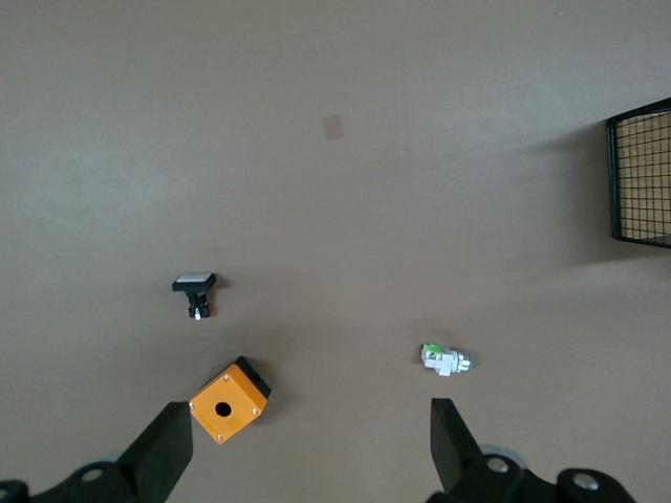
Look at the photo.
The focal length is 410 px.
(1) What's the camera's distance to the spot at pixel (73, 428)?
Options: 0.62 m | 0.37 m | 1.78 m | 1.05 m
Solution: 0.62 m
(2) Is the distance from the camera to the spot at pixel (77, 450) greater than the distance to the spot at pixel (367, 65)?
Options: No | Yes
Solution: Yes
(3) Is the spot at pixel (343, 389) less than 0.29 m from the camera?
Options: No | Yes
Solution: No
(4) How far is the spot at pixel (289, 21) from where the picture was taken?
Options: 1.37 m | 2.22 m | 0.52 m | 0.84 m
Solution: 0.52 m
(5) What depth would a depth sensor at the camera report for the spot at pixel (529, 173)?
Options: 3.99 m | 1.04 m | 0.53 m | 2.04 m
Solution: 0.53 m
